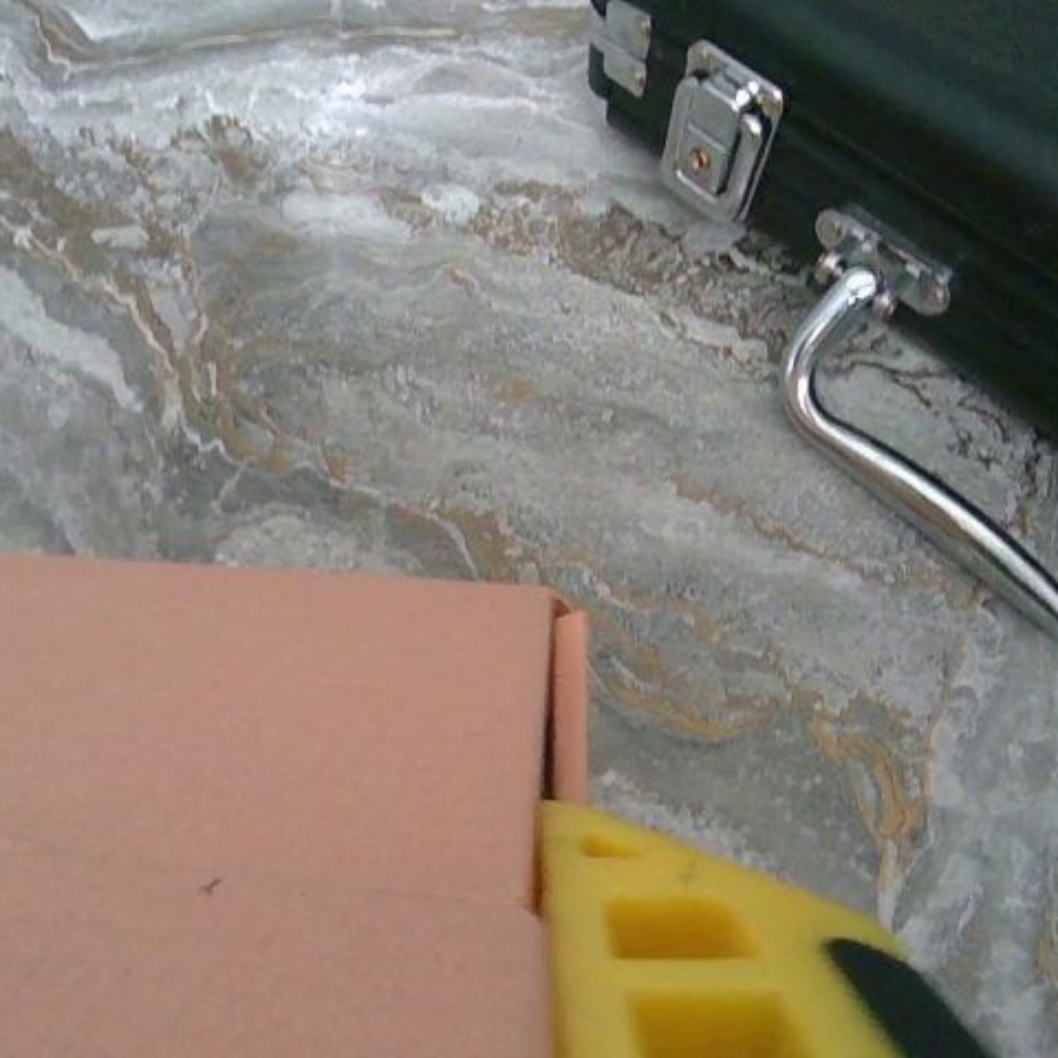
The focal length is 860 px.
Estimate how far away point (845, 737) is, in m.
0.184
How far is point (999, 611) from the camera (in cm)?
19.4
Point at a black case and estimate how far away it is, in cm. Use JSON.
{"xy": [1030, 137], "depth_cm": 16.4}
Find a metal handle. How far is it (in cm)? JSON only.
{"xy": [957, 527], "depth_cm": 19.2}
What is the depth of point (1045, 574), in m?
0.187
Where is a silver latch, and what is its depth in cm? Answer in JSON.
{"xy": [726, 111], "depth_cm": 19.4}
